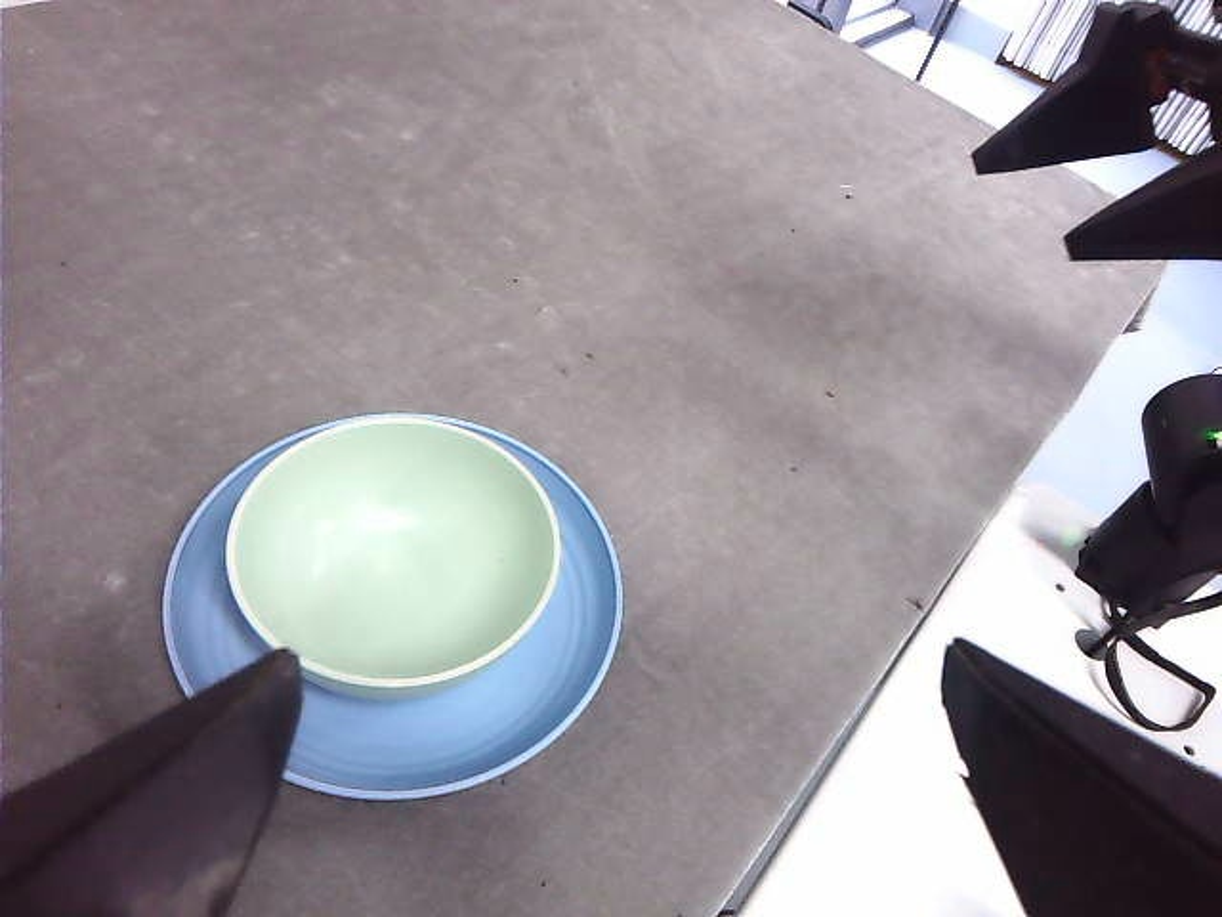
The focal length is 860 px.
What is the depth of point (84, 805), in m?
0.082
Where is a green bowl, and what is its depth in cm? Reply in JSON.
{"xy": [392, 549], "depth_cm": 42.6}
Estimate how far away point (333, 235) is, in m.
0.572
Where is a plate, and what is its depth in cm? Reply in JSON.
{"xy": [447, 740], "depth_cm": 37.4}
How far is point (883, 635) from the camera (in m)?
0.469
